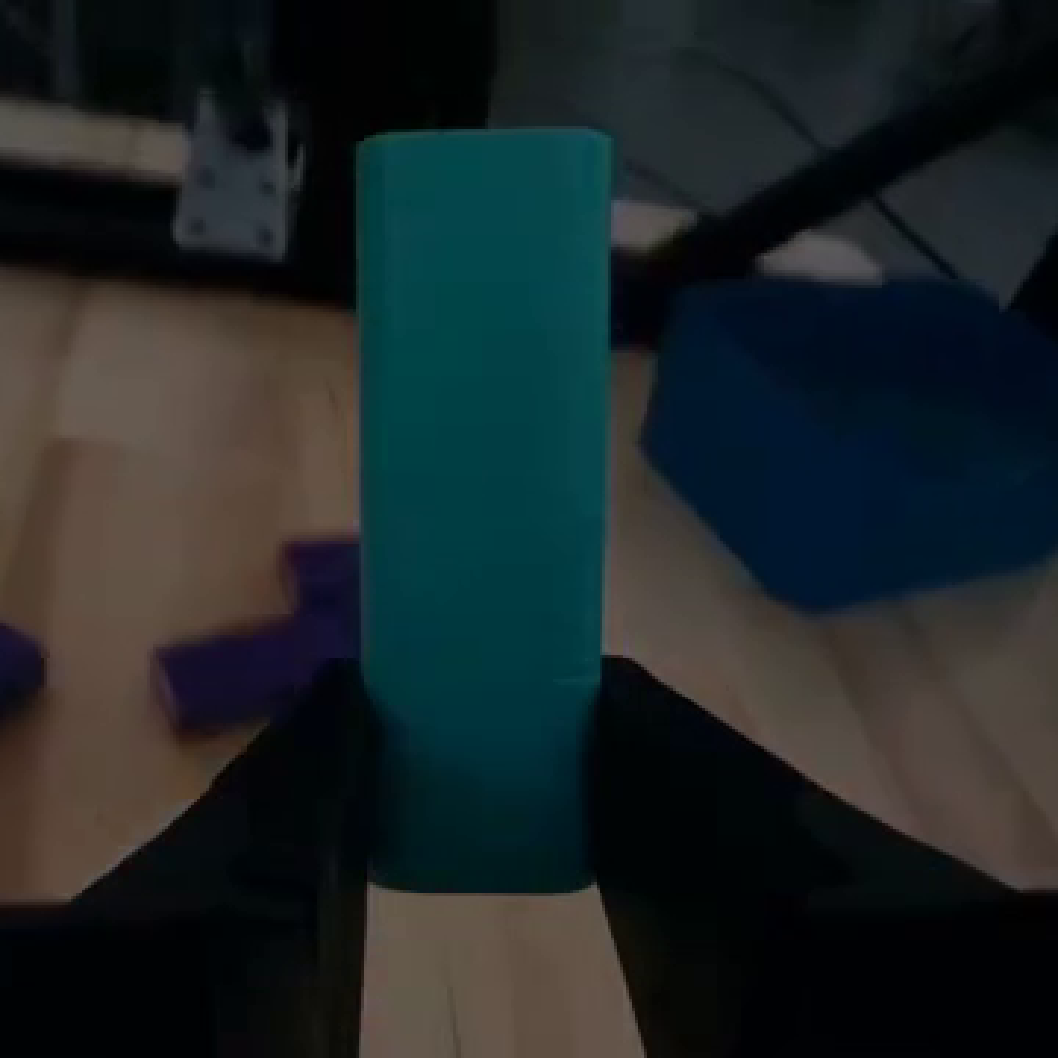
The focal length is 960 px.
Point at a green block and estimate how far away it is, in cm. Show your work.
Position in the image: (483, 298)
Endpoints: (484, 133), (484, 891)
Size in pixels = 891 − 133 = 758 px
Real size ≈ 7.3 cm
Depth = focal length × real size / size in pixels = 960 × 7.3 / 758 = 9.2 cm
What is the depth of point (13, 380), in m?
0.36
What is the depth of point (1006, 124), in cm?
40.9
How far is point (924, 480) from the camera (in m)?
0.31
